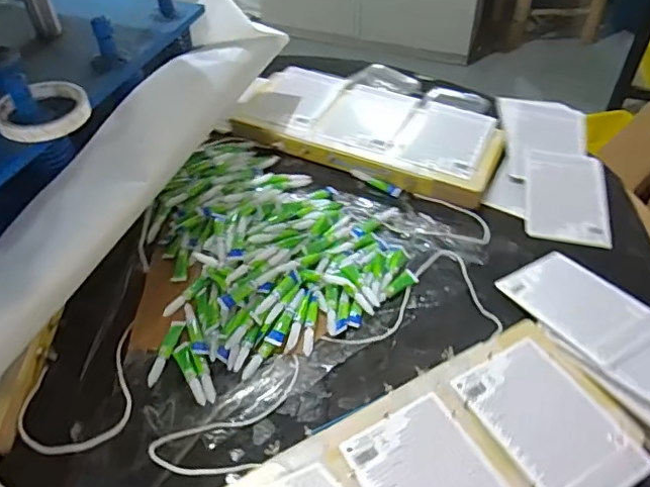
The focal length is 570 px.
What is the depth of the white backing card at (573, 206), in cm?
84.5
